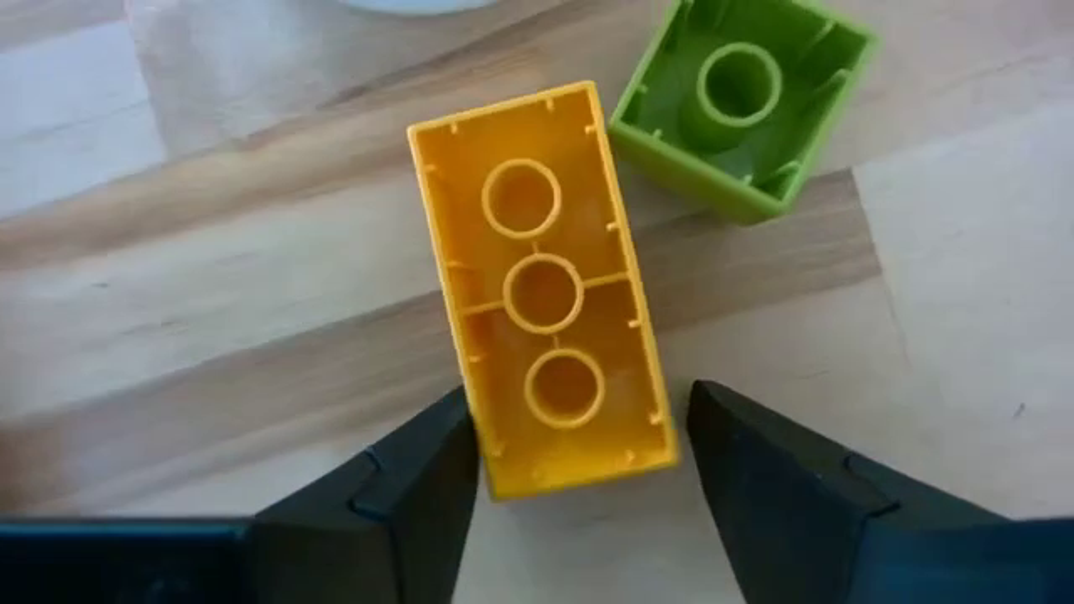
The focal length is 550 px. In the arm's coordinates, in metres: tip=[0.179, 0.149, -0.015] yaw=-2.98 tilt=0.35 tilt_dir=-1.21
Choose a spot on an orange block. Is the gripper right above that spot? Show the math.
Orange block: at (512, 158)
Spot straight below the gripper: (591, 402)
Error right in the picture ≈ -0.014 m
Error up in the picture ≈ 0.045 m
Picture right, in the arm's axes = (cos(yaw), sin(yaw)) = (cos(-2.98), sin(-2.98)) = (-0.987, -0.161)
Picture up, in the arm's axes = (-sin(yaw), cos(yaw)) = (0.161, -0.987)
Move = error right * picture right + error up * picture up = -0.014 * (-0.987, -0.161) + 0.045 * (0.161, -0.987) = (0.021, -0.042) m
Goal = tip + move = (0.179, 0.149) + (0.021, -0.042) = (0.200, 0.107) m
Distance to move = sqrt(0.021^2 + (-0.042)^2) = 0.047 m
Lined up (within 0.02 m)? 0.047 >= 0.02, so no
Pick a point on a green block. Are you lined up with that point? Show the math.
Green block: at (747, 72)
Spot straight below the gripper: (591, 402)
Error right in the picture ≈ 0.026 m
Error up in the picture ≈ 0.059 m
Picture right, in the arm's axes = (cos(yaw), sin(yaw)) = (cos(-2.98), sin(-2.98)) = (-0.987, -0.161)
Picture up, in the arm's axes = (-sin(yaw), cos(yaw)) = (0.161, -0.987)
Move = error right * picture right + error up * picture up = 0.026 * (-0.987, -0.161) + 0.059 * (0.161, -0.987) = (-0.016, -0.062) m
Goal = tip + move = (0.179, 0.149) + (-0.016, -0.062) = (0.163, 0.087) m
Distance to move = sqrt((-0.016)^2 + (-0.062)^2) = 0.064 m
Lined up (within 0.02 m)? 0.064 >= 0.02, so no
